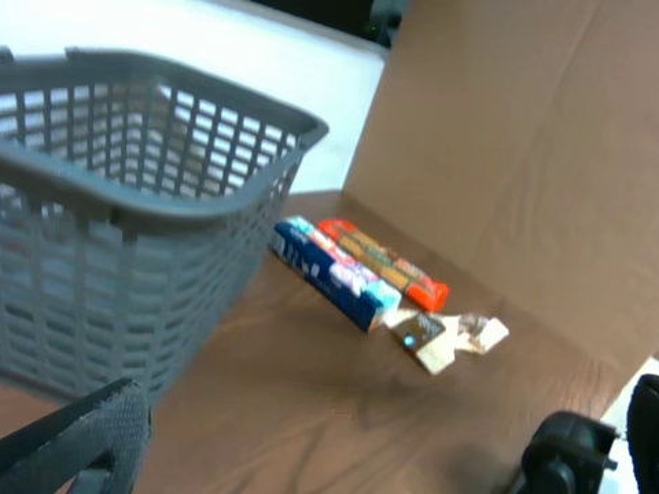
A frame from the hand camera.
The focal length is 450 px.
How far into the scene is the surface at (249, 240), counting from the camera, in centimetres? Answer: 50.4 centimetres
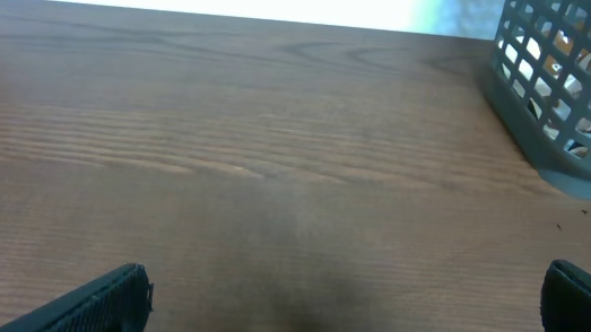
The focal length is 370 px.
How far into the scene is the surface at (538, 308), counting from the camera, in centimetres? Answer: 24.3 centimetres
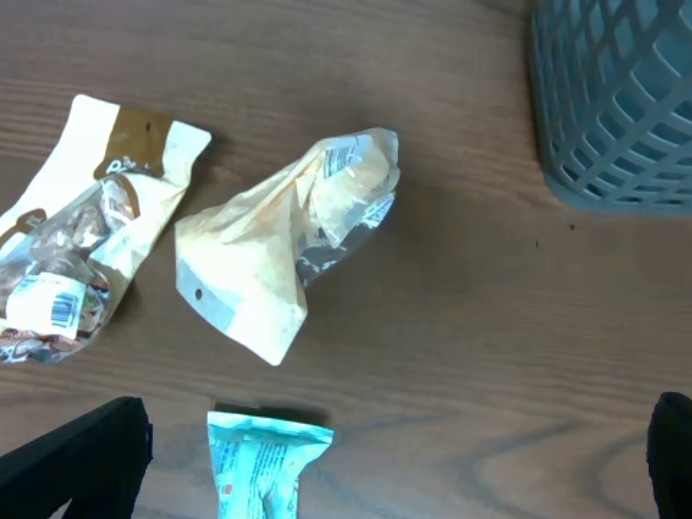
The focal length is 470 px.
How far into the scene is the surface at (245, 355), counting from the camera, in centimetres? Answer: 35.4 centimetres
